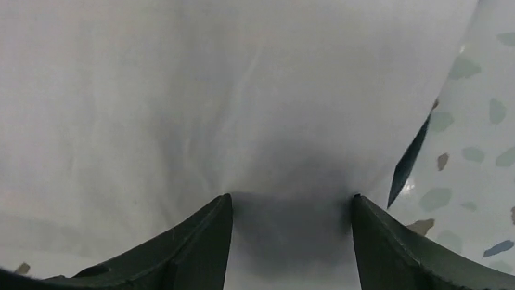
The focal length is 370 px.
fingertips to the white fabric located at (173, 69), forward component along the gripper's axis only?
1.8 in

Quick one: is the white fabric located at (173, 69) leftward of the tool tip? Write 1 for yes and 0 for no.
1

